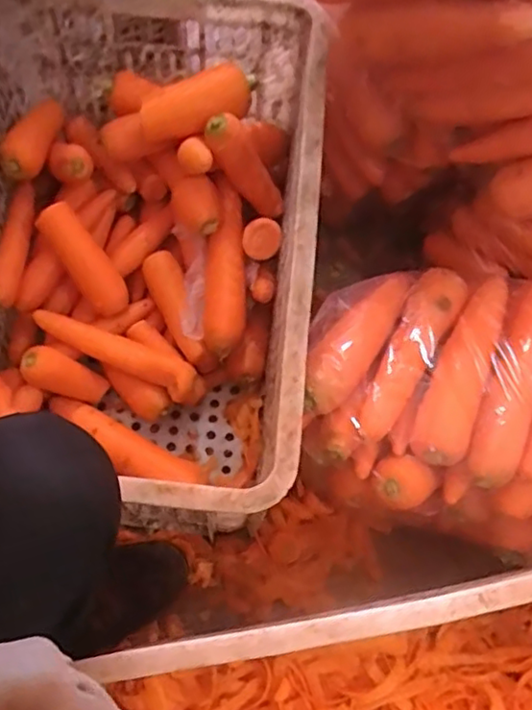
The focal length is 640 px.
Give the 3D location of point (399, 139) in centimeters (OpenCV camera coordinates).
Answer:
(13.4, -21.6, 67.9)

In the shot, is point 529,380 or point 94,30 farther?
point 94,30

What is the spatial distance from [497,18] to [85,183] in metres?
0.444

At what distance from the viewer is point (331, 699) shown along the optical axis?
0.605 metres

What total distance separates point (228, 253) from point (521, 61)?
331 millimetres

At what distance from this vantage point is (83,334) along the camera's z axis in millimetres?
698

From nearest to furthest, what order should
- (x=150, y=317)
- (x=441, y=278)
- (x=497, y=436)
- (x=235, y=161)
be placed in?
(x=497, y=436), (x=441, y=278), (x=235, y=161), (x=150, y=317)

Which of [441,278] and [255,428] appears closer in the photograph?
[441,278]

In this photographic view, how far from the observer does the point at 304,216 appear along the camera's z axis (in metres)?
0.565

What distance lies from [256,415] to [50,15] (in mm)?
488

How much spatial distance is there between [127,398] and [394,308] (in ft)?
1.003

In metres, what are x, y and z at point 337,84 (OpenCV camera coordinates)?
(0.069, -0.265, 0.661)

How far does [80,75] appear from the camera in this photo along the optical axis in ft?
2.510

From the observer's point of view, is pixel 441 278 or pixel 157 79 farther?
pixel 157 79

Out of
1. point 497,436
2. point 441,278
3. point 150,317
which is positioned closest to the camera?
point 497,436

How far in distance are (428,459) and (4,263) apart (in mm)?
501

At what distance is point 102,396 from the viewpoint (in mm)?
743

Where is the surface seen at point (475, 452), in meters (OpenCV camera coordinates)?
(0.181, 0.085, 0.560)

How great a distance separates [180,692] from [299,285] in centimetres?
39.3

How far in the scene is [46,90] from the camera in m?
0.773

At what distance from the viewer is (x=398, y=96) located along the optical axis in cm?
62.8

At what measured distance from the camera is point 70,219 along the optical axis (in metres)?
0.687

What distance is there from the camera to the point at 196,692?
0.580 m
